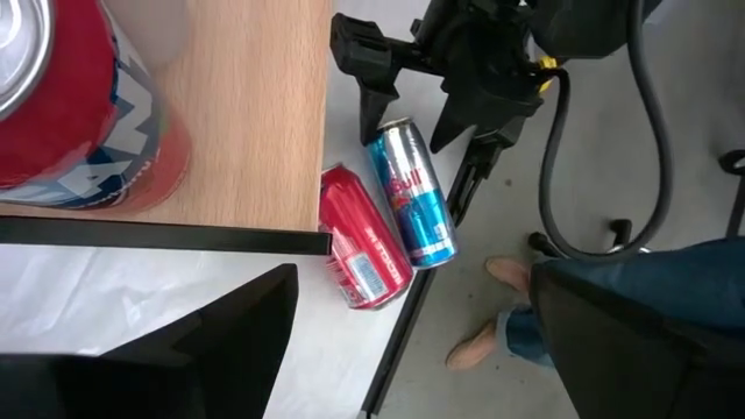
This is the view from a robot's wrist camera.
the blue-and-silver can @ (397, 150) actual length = 131mm
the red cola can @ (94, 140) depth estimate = 97mm
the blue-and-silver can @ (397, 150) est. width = 47mm
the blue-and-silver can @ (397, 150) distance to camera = 332mm
